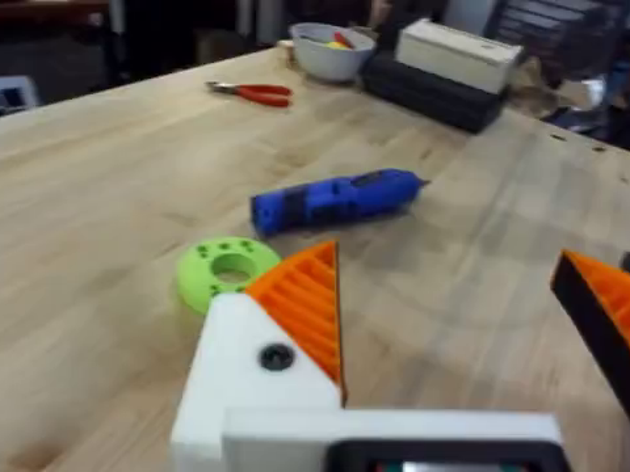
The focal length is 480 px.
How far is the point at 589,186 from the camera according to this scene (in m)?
0.689

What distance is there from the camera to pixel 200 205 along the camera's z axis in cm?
50.3

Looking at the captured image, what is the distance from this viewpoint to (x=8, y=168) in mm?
503

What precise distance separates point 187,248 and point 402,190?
0.784 ft

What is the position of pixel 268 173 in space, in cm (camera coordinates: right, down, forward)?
(-5.5, -7.5, 57.6)

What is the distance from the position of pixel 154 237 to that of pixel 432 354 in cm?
27.0

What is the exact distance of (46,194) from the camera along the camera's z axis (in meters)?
0.478

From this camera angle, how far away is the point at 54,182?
0.495 m

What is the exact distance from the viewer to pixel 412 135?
0.737m

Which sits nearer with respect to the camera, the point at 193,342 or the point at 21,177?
the point at 193,342

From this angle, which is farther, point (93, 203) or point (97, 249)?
point (93, 203)

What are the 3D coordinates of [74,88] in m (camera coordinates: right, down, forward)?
(-1.339, -0.823, 2.736)

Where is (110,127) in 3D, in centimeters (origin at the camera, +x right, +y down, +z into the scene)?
(-25.2, -13.4, 60.5)

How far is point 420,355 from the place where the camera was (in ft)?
1.255

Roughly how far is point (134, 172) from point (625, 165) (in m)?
0.760

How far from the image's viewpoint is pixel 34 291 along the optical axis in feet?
1.242

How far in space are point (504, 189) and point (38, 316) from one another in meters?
0.555

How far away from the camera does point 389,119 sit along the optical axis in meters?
0.778

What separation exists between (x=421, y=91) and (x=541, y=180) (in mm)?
248

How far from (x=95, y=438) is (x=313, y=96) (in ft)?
2.085

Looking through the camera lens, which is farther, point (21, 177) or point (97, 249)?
point (21, 177)

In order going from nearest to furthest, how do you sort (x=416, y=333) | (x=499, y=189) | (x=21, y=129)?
(x=416, y=333)
(x=21, y=129)
(x=499, y=189)

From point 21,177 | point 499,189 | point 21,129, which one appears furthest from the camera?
point 499,189
